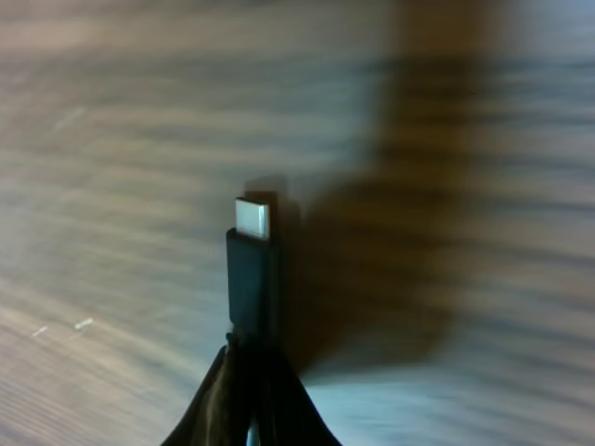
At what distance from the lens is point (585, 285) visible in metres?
0.07

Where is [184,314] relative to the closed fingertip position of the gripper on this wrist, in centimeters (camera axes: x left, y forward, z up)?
(2.0, 0.3, 1.2)

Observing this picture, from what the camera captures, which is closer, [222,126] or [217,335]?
[222,126]

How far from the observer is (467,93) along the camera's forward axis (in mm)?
64

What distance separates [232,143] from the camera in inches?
3.03

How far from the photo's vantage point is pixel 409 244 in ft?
0.25

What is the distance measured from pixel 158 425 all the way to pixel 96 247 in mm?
61

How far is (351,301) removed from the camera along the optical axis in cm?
8.4

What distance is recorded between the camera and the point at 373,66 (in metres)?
0.07

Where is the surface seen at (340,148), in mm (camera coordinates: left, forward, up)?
(-7, 72, 13)

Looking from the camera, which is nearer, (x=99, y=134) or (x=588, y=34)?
(x=588, y=34)

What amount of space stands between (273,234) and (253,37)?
3.7 centimetres

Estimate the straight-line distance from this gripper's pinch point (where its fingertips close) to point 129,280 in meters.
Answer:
0.04

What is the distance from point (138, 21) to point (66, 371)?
0.11m

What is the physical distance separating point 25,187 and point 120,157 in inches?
1.26

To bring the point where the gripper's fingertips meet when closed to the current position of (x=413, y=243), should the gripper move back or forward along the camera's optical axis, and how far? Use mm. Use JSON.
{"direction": "back", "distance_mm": 18}

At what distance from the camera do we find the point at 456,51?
6.2cm

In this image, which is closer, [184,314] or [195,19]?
[195,19]

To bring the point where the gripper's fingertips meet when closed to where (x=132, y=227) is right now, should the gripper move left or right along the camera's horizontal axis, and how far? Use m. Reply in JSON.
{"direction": "left", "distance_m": 0.031}

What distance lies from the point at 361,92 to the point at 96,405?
124mm

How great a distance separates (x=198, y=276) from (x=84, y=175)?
0.116 ft

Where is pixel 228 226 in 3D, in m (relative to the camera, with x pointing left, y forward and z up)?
(0.015, 0.084, -0.001)

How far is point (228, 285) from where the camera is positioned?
0.287 ft

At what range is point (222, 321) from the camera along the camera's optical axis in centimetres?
9.6

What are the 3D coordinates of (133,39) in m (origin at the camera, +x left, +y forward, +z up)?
(0.031, 0.073, 0.035)
